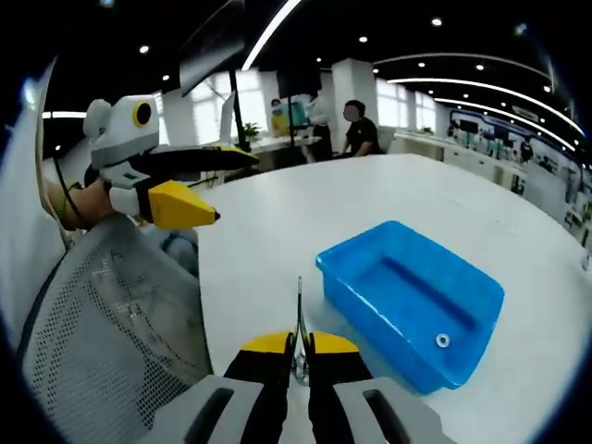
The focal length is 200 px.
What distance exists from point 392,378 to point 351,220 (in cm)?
26.9

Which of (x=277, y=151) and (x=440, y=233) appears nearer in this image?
(x=440, y=233)

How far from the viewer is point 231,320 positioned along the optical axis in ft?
0.612

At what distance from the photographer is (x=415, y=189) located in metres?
0.458

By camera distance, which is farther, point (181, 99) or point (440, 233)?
point (181, 99)

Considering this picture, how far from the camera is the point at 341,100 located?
120.11 inches

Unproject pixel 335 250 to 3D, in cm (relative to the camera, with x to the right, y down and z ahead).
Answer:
(3.5, 1.3, 18.8)

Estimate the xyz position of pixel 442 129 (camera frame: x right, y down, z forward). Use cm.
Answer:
(460.8, -346.6, 427.5)

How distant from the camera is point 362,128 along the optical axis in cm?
169.4

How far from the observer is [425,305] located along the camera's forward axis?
168 millimetres

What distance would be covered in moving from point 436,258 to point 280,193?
0.394 m

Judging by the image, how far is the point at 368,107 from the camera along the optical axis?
3001 mm

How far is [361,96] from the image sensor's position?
9.262ft

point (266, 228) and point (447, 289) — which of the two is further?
point (266, 228)

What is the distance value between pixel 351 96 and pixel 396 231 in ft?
12.354

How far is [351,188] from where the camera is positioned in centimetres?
48.3

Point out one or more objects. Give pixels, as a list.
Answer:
- tweezers (299, 310)

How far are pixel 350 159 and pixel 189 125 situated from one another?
3612 mm
